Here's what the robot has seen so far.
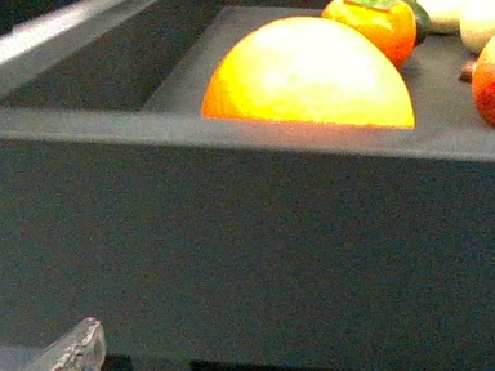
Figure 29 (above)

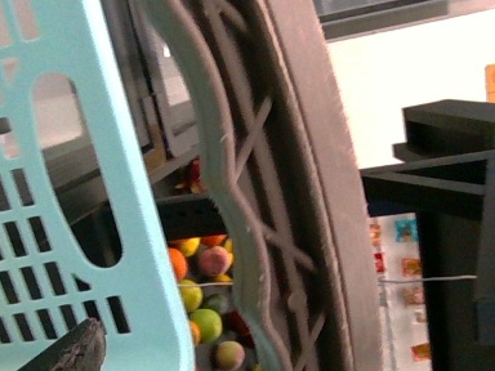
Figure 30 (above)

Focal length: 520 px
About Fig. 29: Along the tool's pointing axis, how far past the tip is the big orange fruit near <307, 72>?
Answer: 12.6 centimetres
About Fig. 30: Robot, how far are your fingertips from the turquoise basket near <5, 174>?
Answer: 24.2 centimetres
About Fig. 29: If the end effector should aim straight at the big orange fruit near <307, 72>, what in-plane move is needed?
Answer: 0.9 centimetres to the right, 2.3 centimetres up
